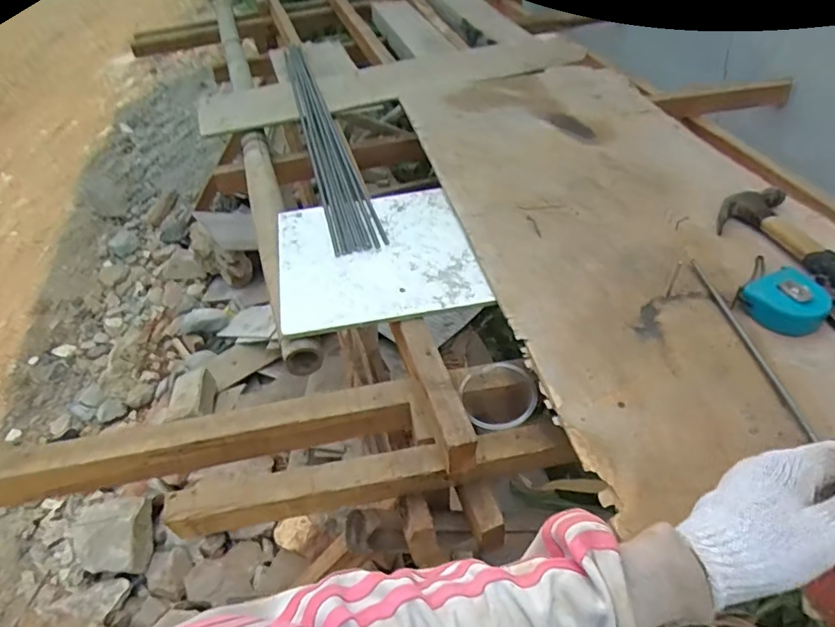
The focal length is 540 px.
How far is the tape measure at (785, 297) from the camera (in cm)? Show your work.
Endpoints: (738, 299), (832, 299)
Physical size: about 11.0 cm
Apparent size = 832 - 738 = 94 px
Depth = focal length * physical size / apparent size = 540 * 11.0 / 94 = 63.2 cm
